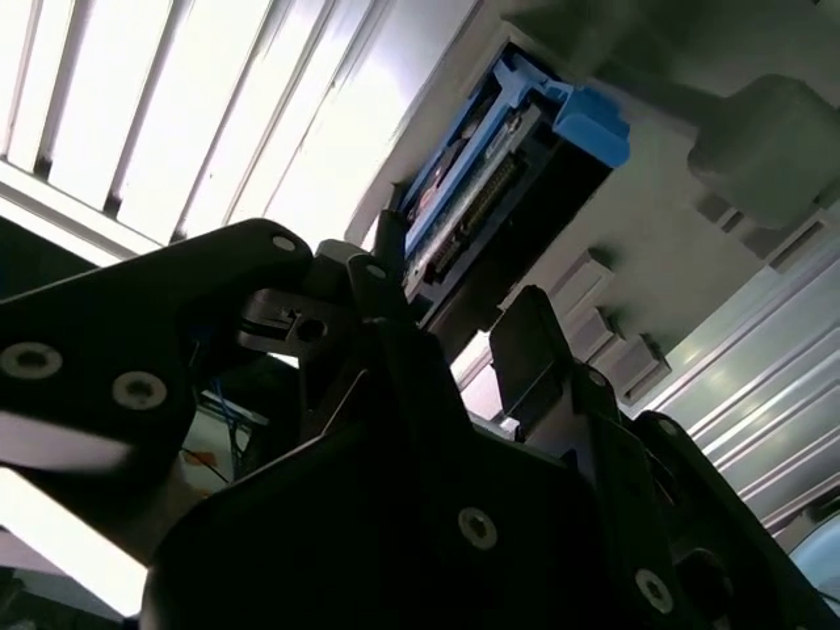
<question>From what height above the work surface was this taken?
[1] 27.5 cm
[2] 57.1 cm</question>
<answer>1</answer>
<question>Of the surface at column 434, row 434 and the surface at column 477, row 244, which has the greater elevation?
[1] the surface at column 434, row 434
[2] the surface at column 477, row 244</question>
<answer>1</answer>
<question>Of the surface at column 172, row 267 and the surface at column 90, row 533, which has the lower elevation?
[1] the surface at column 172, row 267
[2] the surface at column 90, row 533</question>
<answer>1</answer>
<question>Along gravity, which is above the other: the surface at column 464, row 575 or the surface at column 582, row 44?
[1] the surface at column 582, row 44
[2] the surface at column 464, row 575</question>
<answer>2</answer>
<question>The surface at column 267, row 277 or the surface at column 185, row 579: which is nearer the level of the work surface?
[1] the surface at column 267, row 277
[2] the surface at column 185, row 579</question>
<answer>1</answer>
